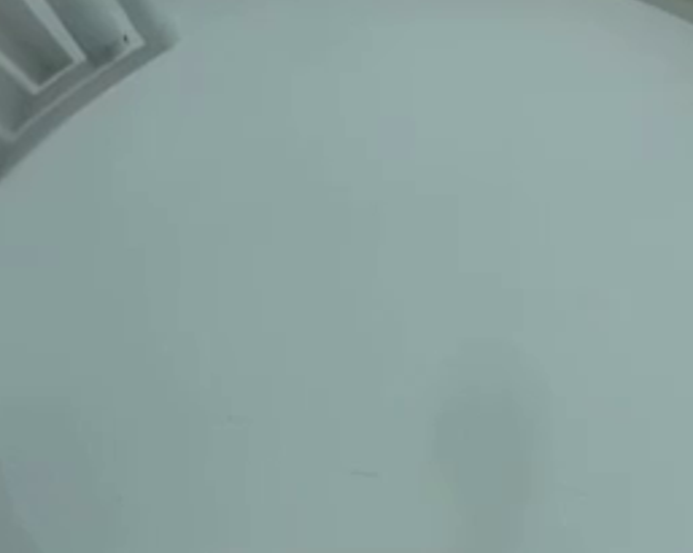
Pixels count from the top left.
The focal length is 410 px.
Quick one: depth of the spot at pixel (249, 287)?

0.884 m.

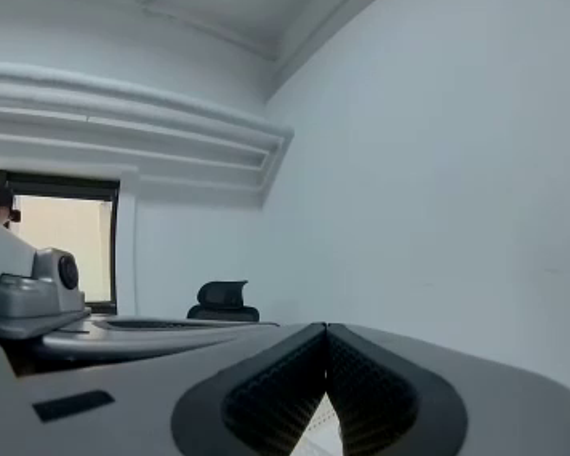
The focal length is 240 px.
Quick one: depth of the spot at pixel (338, 224)?

1.220 m.

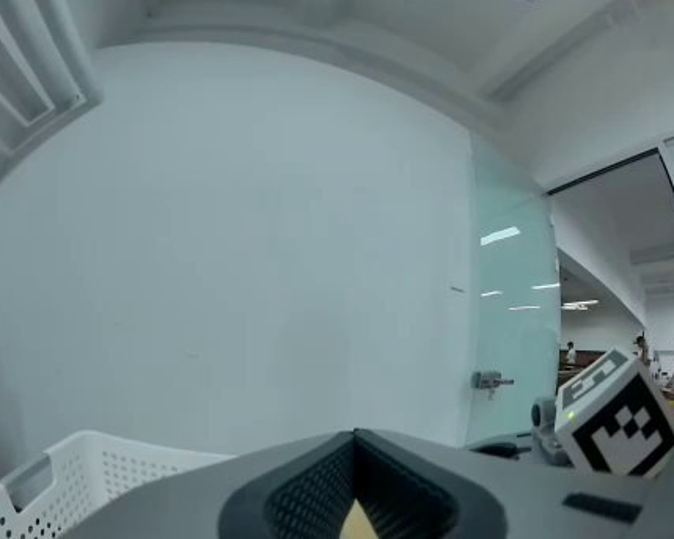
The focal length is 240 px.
Quick one: depth of the spot at pixel (547, 291)?

1.209 m.

